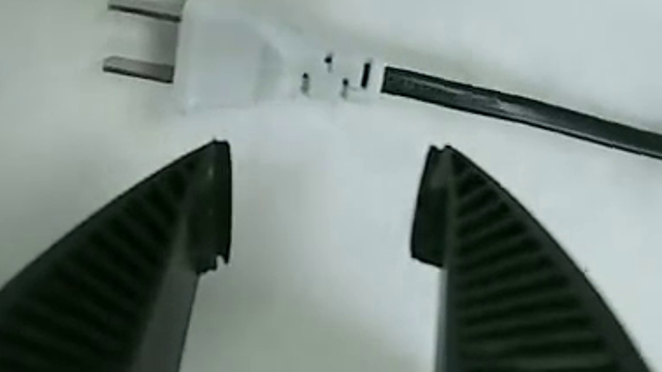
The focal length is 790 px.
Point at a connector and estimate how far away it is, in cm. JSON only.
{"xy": [237, 57], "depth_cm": 15.2}
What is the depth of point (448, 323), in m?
0.092
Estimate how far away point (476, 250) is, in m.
0.104
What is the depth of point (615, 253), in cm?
16.1
